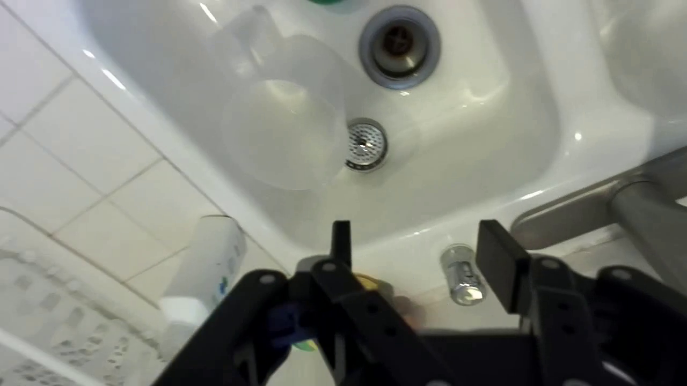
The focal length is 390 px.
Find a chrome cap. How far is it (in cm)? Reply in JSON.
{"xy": [465, 275], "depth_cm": 45.7}
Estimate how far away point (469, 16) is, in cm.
52.5
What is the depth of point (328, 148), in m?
0.445
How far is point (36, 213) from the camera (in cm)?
51.1
